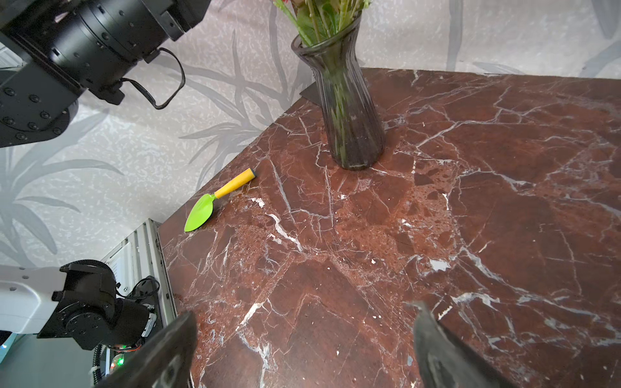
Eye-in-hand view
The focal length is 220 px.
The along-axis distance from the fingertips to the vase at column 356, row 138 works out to 11.9 inches.
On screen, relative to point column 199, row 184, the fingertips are lower.
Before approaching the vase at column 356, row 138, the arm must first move 3.4 inches right and 0.2 inches up.
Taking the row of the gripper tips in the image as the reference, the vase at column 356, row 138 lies above it.
